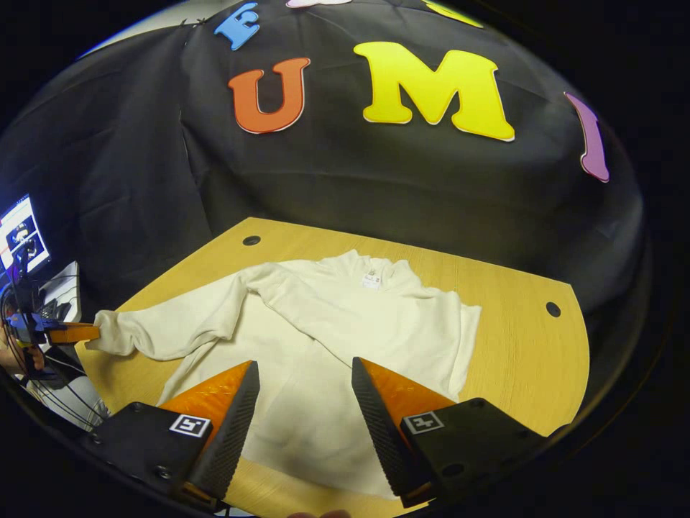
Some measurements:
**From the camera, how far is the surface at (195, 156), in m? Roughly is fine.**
Roughly 0.68m.

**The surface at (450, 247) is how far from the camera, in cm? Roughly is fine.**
The camera is 60cm from the surface at (450, 247).

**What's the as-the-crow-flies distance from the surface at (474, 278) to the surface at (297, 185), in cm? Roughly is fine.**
That's roughly 58cm.

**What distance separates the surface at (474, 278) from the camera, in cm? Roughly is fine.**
Roughly 50cm from the viewpoint.

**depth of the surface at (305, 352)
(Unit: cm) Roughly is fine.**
Roughly 33cm from the viewpoint.

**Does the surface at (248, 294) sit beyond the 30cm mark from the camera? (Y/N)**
Y

